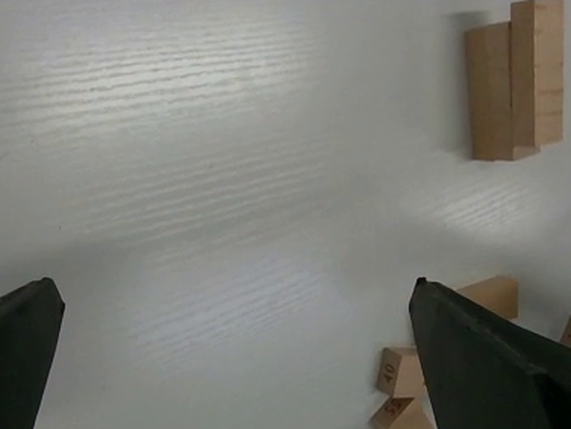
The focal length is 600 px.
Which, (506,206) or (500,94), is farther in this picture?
(506,206)

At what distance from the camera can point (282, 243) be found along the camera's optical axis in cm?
29.0

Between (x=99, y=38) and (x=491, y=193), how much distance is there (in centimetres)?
24.8

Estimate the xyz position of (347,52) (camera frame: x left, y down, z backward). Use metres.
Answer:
(-0.030, -0.080, -0.296)

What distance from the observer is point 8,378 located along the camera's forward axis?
11.6 centimetres

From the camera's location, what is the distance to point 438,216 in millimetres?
346

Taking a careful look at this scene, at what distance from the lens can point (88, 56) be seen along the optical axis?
23.0 centimetres

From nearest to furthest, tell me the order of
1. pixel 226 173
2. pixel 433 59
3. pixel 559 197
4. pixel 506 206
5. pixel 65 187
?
pixel 65 187, pixel 226 173, pixel 433 59, pixel 506 206, pixel 559 197

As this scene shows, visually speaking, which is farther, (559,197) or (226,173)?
(559,197)

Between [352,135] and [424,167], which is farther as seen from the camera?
[424,167]

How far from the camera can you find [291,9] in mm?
276

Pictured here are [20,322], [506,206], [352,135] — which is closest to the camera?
[20,322]

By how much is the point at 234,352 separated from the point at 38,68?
15.3 cm

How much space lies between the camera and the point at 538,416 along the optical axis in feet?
0.274

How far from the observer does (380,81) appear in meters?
0.310

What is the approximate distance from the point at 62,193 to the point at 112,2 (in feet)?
0.256

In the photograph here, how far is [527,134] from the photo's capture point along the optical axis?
12.67 inches

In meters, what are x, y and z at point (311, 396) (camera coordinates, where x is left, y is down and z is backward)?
(-0.013, 0.096, -0.313)

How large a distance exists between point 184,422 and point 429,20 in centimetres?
24.1

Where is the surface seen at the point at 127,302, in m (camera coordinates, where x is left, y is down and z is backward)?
(0.068, 0.038, -0.252)

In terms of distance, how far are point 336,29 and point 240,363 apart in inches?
6.64

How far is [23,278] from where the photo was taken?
8.95 inches
